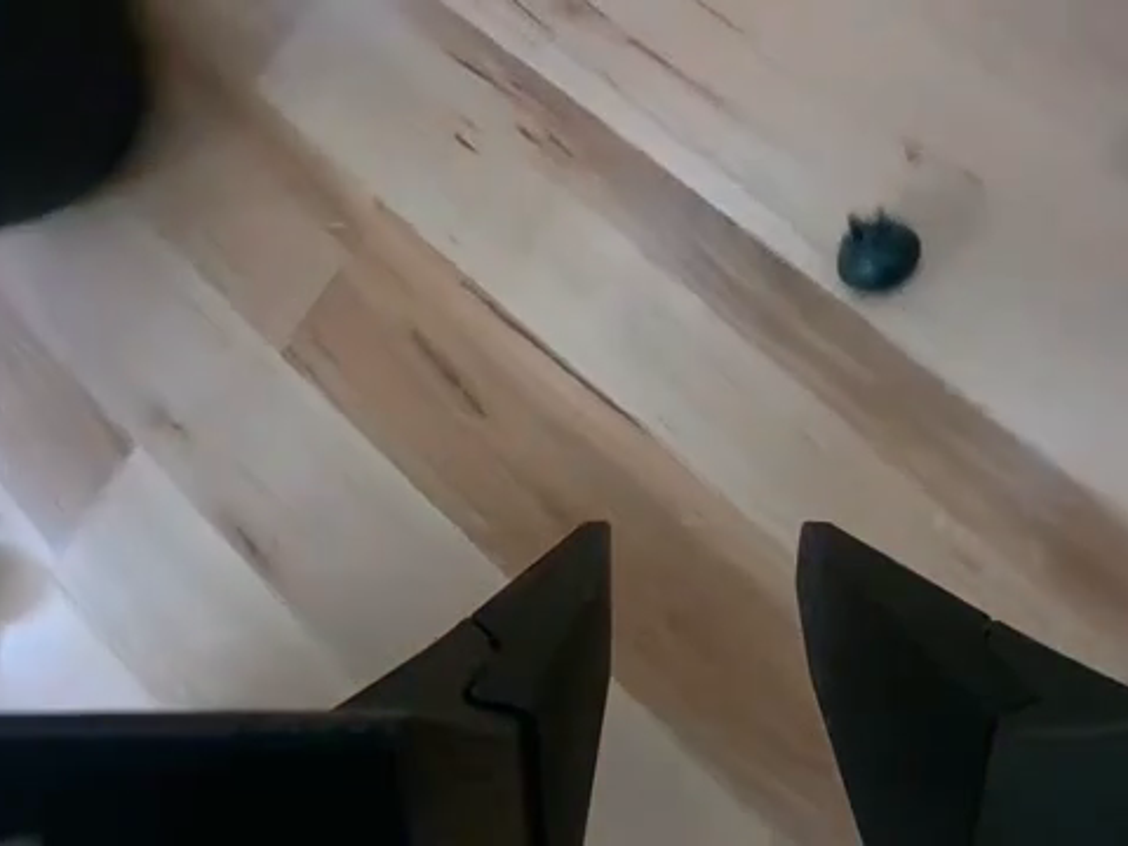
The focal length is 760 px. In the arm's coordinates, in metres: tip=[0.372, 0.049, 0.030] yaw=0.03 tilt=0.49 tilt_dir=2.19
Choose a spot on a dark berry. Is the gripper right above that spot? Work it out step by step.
Dark berry: at (882, 250)
Spot straight below the gripper: (763, 536)
Offset right in the image ~ 0.024 m
Offset up in the image ~ 0.052 m
Image right, in the arm's axes = (cos(yaw), sin(yaw)) = (cos(0.03), sin(0.03)) = (1.000, 0.030)
Image up, in the arm's axes = (-sin(yaw), cos(yaw)) = (-0.030, 1.000)
Move = offset right * image right + offset up * image up = 0.024 * (1.000, 0.030) + 0.052 * (-0.030, 1.000) = (0.022, 0.053) m
Target = tip + move = (0.372, 0.049) + (0.022, 0.053) = (0.394, 0.102) m
Length of the move = sqrt(0.022**2 + 0.053**2) = 0.057 m
Lined up (within 0.02 m)? 0.057 >= 0.02, so no
